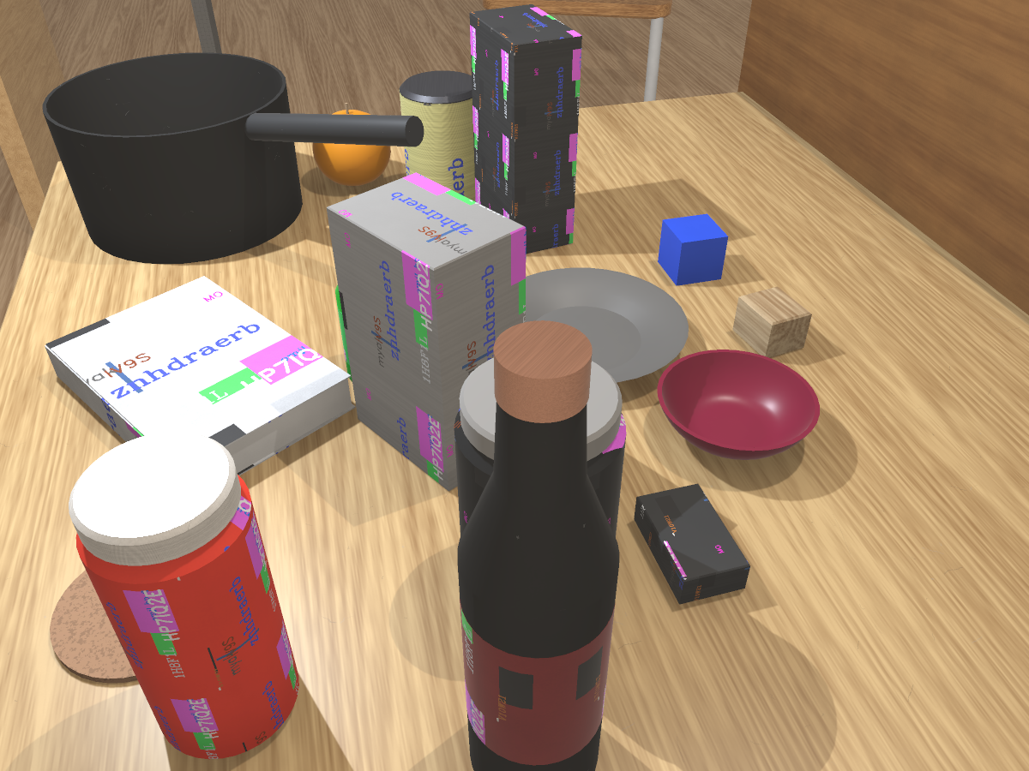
What's the depth of pixel (423,27) in this frame?
Answer:
Depth: 335.7 centimeters.
What's the distance to the book near (202,373) from the camera position?
Answer:
That's 58.9 centimeters.
Report the depth value at the jar near (188,589).
Answer:
Roughly 33.1 centimeters.
the box near (423,307) or pixel (158,409) nearer to camera
Answer:
The box near (423,307) is closer to the camera.
Say how far the book near (202,373) is from the jar near (188,589).
Answer:
It's about 28.5 centimeters.
What distance separates pixel (344,256) from the box near (423,307)?
Answer:
Just about 7.1 centimeters.
Need to know the nearer one: pixel (344,256) or pixel (667,282).
Answer:
Pixel (344,256) is the nearer one.
